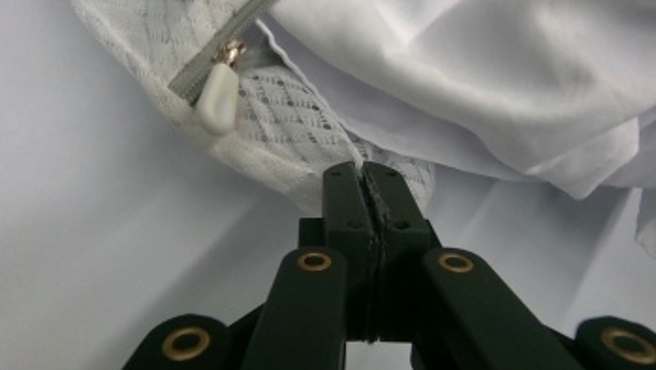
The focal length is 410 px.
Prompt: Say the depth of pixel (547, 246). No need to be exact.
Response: 0.15m

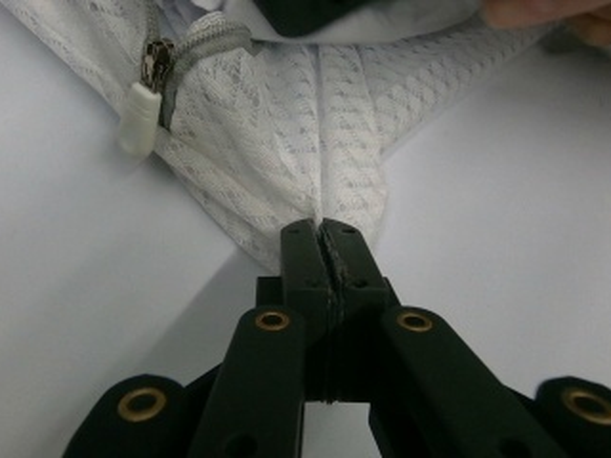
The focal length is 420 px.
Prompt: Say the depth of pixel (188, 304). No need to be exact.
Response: 0.11m

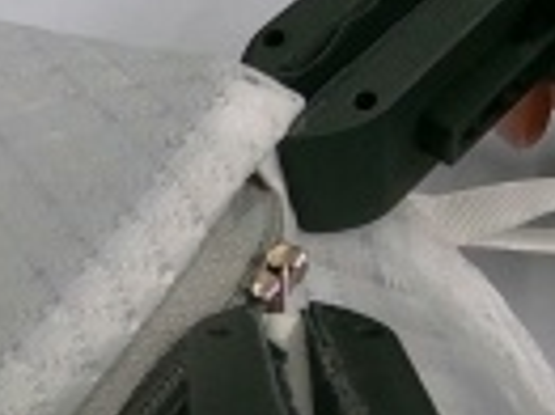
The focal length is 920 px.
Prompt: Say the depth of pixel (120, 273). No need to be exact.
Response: 0.10m

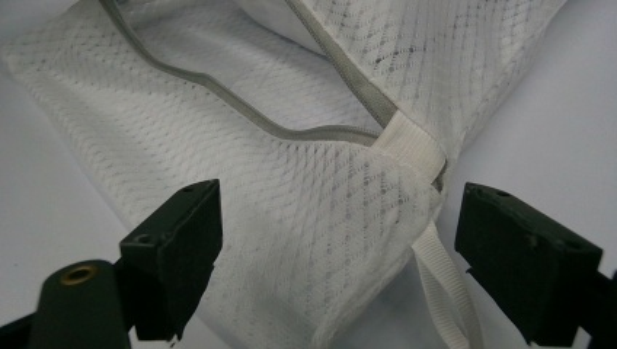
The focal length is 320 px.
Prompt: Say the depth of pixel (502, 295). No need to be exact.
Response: 0.07m

